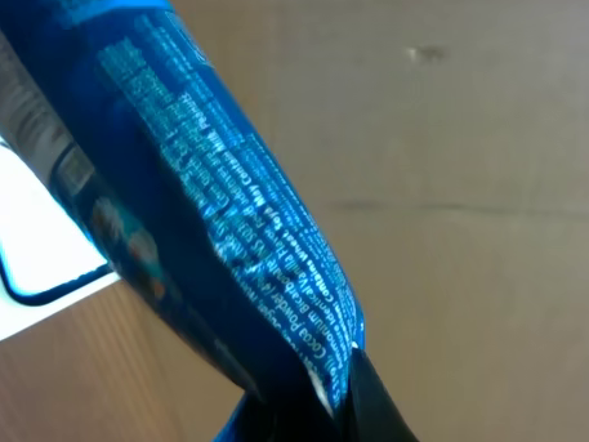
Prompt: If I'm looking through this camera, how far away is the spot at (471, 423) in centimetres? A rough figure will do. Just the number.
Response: 37

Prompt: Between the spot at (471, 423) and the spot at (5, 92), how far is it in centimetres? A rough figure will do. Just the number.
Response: 41

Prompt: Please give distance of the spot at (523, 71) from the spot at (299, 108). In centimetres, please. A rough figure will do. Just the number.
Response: 13

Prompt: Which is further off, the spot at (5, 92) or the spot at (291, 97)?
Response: spot at (291, 97)

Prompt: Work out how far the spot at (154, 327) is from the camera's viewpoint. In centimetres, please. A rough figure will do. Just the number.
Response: 38

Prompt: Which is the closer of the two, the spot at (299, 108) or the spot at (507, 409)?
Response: spot at (299, 108)

